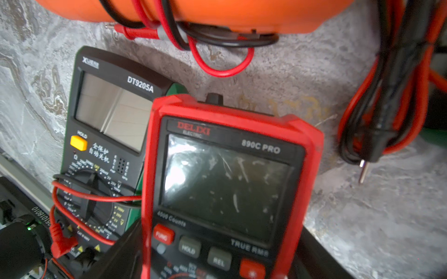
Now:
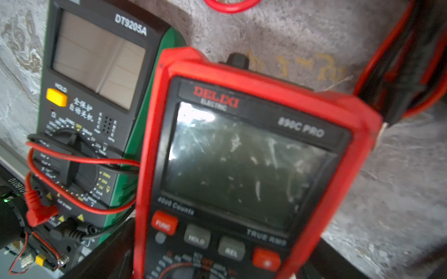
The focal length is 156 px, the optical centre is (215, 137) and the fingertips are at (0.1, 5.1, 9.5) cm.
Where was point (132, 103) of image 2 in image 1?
[142, 146]
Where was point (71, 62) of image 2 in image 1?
[91, 114]
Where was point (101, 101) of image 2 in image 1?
[116, 145]
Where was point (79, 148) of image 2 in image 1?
[97, 186]
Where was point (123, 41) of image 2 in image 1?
[134, 95]
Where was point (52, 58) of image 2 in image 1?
[75, 110]
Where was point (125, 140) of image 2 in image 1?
[136, 179]
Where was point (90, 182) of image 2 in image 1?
[106, 215]
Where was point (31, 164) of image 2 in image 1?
[55, 199]
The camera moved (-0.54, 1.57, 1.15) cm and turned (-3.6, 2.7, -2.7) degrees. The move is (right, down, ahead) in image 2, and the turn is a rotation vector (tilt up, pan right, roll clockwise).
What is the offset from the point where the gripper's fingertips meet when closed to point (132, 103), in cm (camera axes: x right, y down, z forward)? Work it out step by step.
Same point in image 1: (142, 146)
Lens distortion: small, but non-square pixels can throw off triangulation
Depth ≈ 8.8 cm
Right of the camera = (x − centre x) × depth ÷ focal length = (132 − 215) × 8.8 ÷ 156 = -4.7 cm
Down from the camera = (y − centre y) × depth ÷ focal length = (103 − 137) × 8.8 ÷ 156 = -1.9 cm
Offset = (right, down, depth) − fingertips = (-4.7, -1.9, 8.8) − (0.1, 5.1, 9.5) = (-4.8, -7.0, -0.7) cm
Between the fingers? no
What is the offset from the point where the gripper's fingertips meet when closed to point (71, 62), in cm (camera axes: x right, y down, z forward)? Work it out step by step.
Same point in image 1: (91, 114)
Lens distortion: small, but non-square pixels can throw off triangulation
Depth ≈ 9.4 cm
Right of the camera ≈ -8.7 cm
Down from the camera ≈ -4.2 cm
Offset = (right, down, depth) − fingertips = (-8.7, -4.2, 9.4) − (0.1, 5.1, 9.5) = (-8.8, -9.3, -0.1) cm
Between the fingers? no
